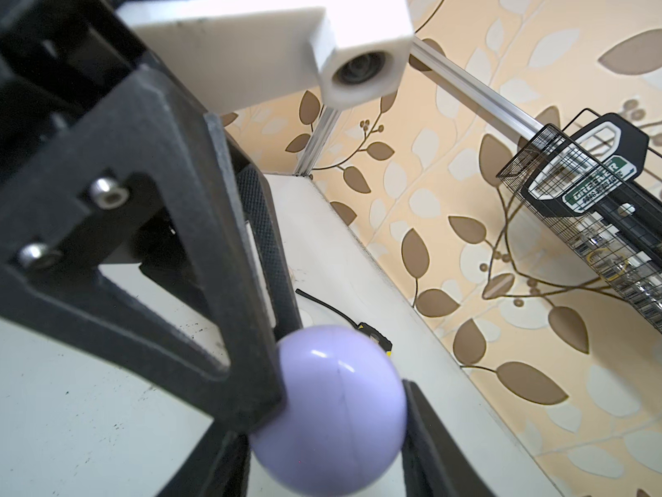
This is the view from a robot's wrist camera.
camera distance: the spot at pixel (144, 415) less than the spot at pixel (444, 223)? Yes or no? yes
Please tell me the depth of the spot at pixel (5, 223) as seen from the camera. Use m. 0.057
Quick one: the spot at pixel (362, 55) nearer the lens than the spot at pixel (569, 142)? Yes or no? yes
what depth is the spot at pixel (319, 179) at
Use m. 0.880
Guess how far the spot at pixel (218, 405) is from the lens. Use m. 0.073
How far is the spot at pixel (218, 405) from the spot at pixel (144, 415)? Use m. 0.303
